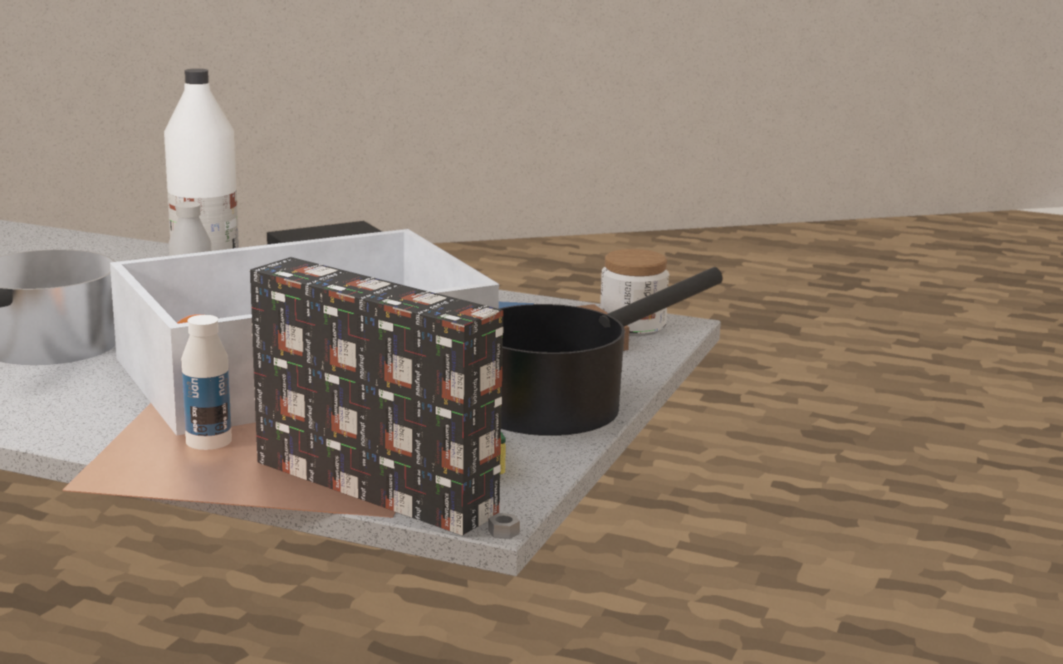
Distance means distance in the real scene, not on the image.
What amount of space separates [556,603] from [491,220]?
2.49 m

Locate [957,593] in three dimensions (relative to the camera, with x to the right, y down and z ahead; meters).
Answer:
(0.808, 0.495, 2.925)

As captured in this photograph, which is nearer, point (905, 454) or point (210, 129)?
point (210, 129)

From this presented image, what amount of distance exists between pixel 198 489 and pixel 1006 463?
2.45 meters

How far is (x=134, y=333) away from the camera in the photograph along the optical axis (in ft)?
5.74

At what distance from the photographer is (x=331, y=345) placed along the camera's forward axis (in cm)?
146.3

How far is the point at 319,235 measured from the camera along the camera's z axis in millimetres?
2050

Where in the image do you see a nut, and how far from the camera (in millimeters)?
(503, 525), 1420 millimeters

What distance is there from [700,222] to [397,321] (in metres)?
4.07

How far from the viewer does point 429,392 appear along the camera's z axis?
1.40 metres

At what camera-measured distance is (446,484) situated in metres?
1.42

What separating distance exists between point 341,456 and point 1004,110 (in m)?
4.62

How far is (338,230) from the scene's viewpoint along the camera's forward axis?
207.6 cm

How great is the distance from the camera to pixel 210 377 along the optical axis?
1.58 metres

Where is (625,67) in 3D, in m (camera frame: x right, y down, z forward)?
(0.314, -0.880, 5.135)

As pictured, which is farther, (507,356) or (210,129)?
(210,129)

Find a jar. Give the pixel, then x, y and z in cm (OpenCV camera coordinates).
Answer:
(634, 284), at (13.0, -6.0, 194.5)

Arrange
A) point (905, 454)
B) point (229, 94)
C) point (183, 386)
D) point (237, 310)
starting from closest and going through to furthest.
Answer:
point (183, 386) → point (237, 310) → point (905, 454) → point (229, 94)

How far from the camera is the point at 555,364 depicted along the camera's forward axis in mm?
1629
